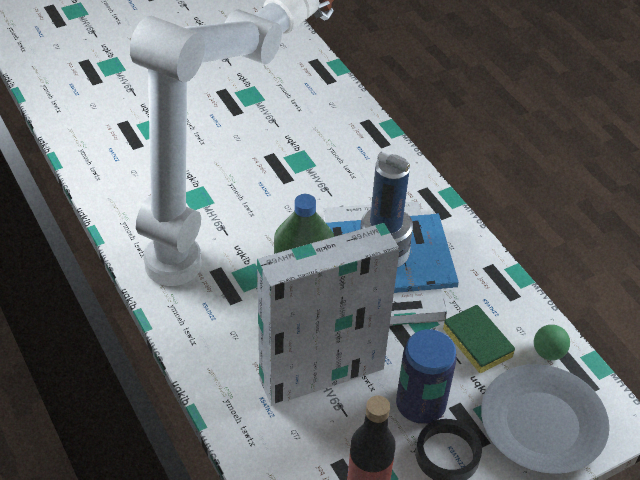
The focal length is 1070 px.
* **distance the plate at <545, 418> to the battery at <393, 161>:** 0.5 metres
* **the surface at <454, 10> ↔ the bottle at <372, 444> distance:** 2.3 metres
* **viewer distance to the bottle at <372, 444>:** 1.4 metres
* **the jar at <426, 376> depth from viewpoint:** 1.5 metres
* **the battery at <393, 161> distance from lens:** 1.6 metres
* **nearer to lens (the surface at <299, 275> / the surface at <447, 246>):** the surface at <299, 275>
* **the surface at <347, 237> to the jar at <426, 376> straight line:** 0.2 metres
